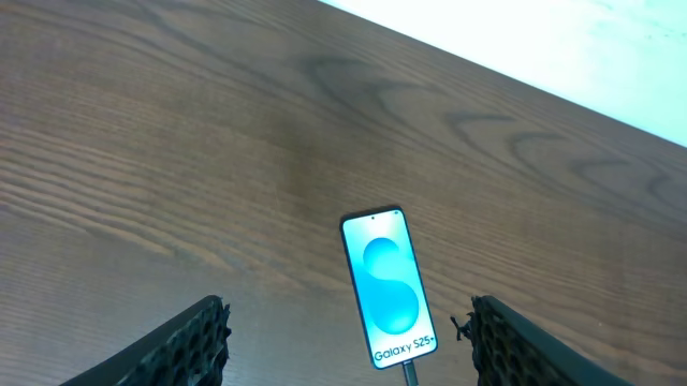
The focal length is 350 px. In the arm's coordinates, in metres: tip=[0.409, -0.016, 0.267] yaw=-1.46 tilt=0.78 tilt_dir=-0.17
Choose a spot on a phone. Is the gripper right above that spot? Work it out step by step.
Phone: at (378, 245)
Where the gripper would land: (272, 299)
Gap right in the picture ≈ 0.107 m
Gap up in the picture ≈ 0.059 m
Picture right, in the arm's axes = (cos(yaw), sin(yaw)) = (cos(-1.46), sin(-1.46)) = (0.111, -0.994)
Picture up, in the arm's axes = (-sin(yaw), cos(yaw)) = (0.994, 0.111)
Move = gap right · picture right + gap up · picture up = 0.107 · (0.111, -0.994) + 0.059 · (0.994, 0.111) = (0.071, -0.100) m
Goal = tip + move = (0.409, -0.016) + (0.071, -0.100) = (0.480, -0.116) m
Distance to move = √(0.071² + (-0.100)²) = 0.123 m
Lined up (within 0.02 m)? 0.123 ≥ 0.02, so no
